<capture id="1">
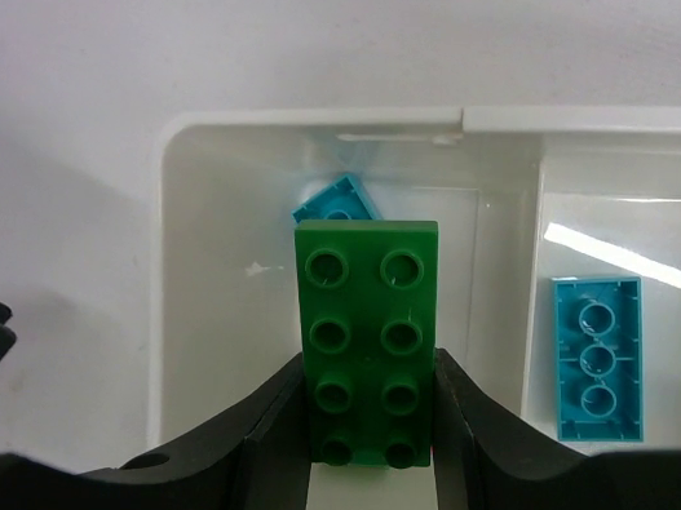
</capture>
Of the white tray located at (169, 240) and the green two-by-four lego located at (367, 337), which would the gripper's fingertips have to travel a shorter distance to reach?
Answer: green two-by-four lego
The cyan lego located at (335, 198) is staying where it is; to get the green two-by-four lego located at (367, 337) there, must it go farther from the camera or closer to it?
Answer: farther
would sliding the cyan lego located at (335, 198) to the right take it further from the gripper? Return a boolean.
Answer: False
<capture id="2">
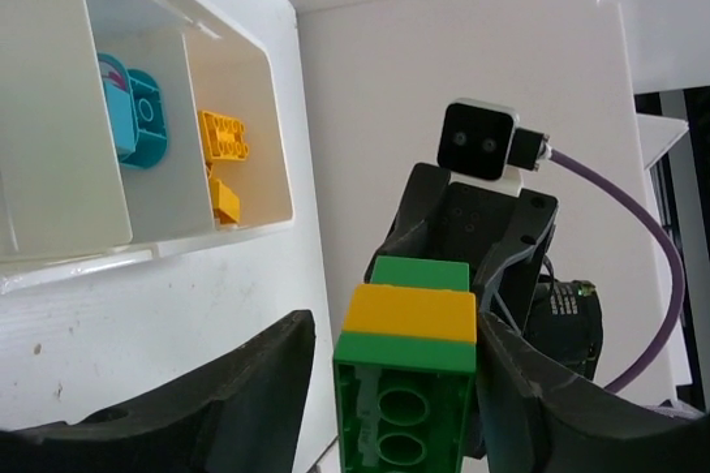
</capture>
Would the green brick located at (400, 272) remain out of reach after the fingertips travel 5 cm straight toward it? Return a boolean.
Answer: False
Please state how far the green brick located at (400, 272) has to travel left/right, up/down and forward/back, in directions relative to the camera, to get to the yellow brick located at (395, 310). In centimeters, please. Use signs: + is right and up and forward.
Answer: (+0.0, -1.0, -3.2)
